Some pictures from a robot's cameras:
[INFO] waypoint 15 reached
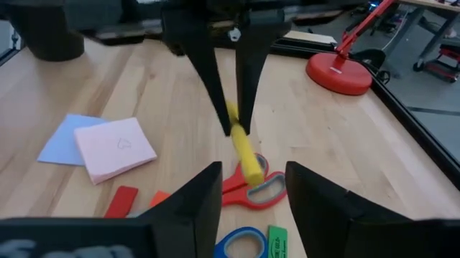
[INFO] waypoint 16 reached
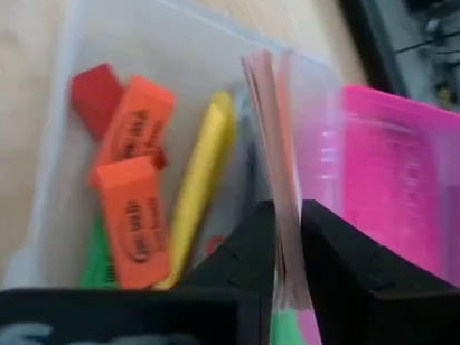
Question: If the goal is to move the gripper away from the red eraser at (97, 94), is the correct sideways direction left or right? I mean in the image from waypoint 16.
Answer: right

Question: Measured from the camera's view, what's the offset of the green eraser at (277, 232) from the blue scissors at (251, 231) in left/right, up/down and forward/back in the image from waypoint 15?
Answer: 2.8 centimetres to the right; 0.5 centimetres down; 1.0 centimetres forward

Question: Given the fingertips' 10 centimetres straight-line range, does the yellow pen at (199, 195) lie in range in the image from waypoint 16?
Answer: yes

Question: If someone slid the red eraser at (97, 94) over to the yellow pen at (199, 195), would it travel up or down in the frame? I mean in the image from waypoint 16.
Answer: down

